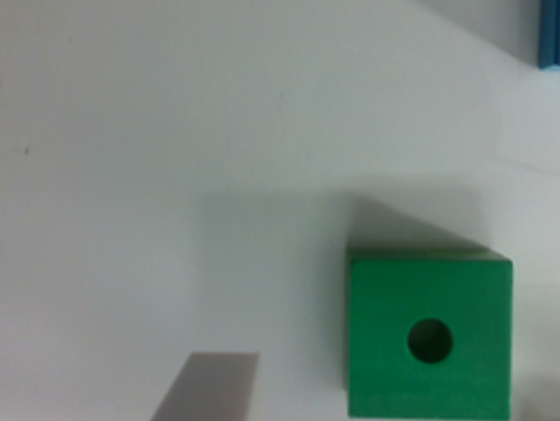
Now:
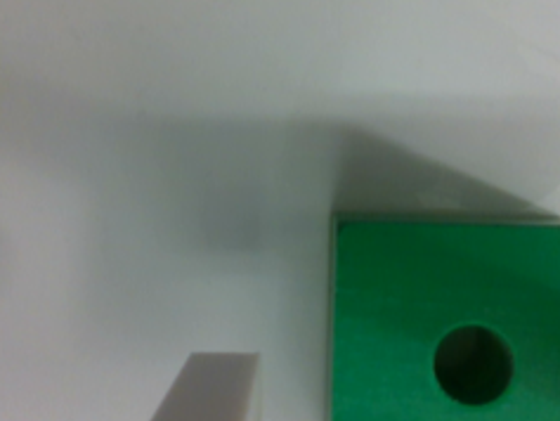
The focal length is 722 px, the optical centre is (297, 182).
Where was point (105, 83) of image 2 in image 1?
[205, 171]
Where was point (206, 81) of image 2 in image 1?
[268, 168]
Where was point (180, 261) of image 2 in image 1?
[253, 279]
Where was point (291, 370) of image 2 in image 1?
[323, 345]
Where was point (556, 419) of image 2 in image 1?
[478, 371]
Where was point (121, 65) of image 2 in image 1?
[215, 159]
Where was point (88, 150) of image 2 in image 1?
[196, 211]
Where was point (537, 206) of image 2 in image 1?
[474, 242]
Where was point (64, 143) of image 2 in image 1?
[181, 207]
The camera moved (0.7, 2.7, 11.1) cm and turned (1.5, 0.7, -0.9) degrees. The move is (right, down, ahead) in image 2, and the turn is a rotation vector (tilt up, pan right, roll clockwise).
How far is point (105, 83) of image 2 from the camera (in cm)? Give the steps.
In image 1: (205, 171)
Lens distortion: small
Without the rotation = (205, 171) rotated by (-1.5, -0.7, 0.9) degrees = (196, 188)
Parallax in y = 188 - 83 = 105 px
Pixels from centre = 188 - 182 = 6 px
Depth = (focal length · move down - pixels from centre · move ahead) / parallax = (722 · 2.7 - 6 · 11.1) / 105 = (1949.4 - 66.6) / 105 = 1882.8 / 105 = 17.9 cm
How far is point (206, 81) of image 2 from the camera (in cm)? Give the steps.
In image 1: (268, 168)
Lens distortion: small
Without the rotation = (268, 168) rotated by (-1.5, -0.7, 0.9) degrees = (259, 186)
Parallax in y = 186 - 81 = 105 px
Pixels from centre = 186 - 182 = 4 px
Depth = (focal length · move down - pixels from centre · move ahead) / parallax = (722 · 2.7 - 4 · 11.1) / 105 = (1949.4 - 44.4) / 105 = 1905 / 105 = 18.1 cm
